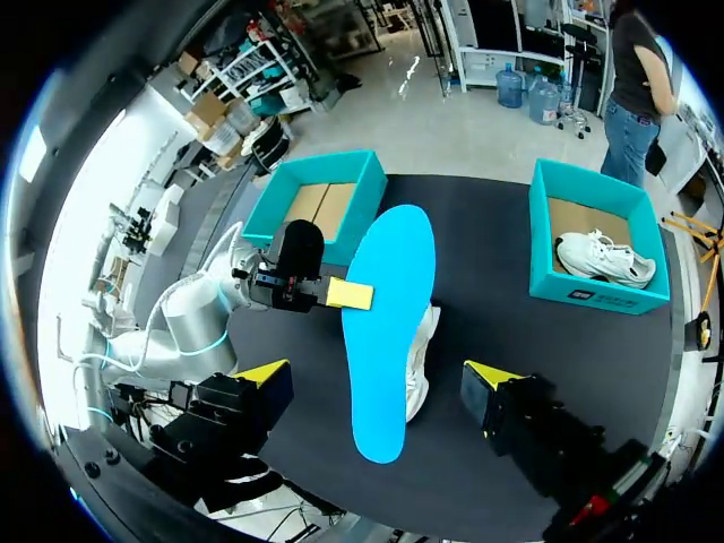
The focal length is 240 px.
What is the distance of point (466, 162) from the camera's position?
61.72 inches

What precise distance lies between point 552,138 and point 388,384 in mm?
2341

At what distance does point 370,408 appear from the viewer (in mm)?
200

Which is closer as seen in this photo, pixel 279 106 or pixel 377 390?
pixel 377 390

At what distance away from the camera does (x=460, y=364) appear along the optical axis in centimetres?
46.2

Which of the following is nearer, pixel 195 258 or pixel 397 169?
pixel 195 258

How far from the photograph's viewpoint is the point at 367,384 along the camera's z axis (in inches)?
8.11

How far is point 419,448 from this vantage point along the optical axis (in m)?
0.42

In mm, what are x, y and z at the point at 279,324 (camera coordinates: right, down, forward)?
(-288, 134, 650)

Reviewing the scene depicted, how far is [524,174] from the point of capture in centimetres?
138.0

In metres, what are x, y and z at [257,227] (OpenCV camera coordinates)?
(-0.392, -0.165, 0.692)

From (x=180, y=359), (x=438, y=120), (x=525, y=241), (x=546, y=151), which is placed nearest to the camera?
(x=180, y=359)

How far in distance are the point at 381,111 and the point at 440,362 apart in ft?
8.66

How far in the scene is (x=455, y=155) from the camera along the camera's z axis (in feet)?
5.33

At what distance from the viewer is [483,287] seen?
501mm

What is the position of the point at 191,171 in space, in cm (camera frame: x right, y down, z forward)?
(-285.6, -164.6, 253.4)

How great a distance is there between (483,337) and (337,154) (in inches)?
24.28

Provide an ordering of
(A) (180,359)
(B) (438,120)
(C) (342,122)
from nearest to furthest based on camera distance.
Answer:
(A) (180,359), (B) (438,120), (C) (342,122)

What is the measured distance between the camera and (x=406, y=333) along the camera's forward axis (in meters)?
0.19

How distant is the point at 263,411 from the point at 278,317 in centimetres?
64.0

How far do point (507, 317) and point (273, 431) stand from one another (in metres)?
0.69

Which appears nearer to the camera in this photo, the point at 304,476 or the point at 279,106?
the point at 304,476

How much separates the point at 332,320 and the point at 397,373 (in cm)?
42.9
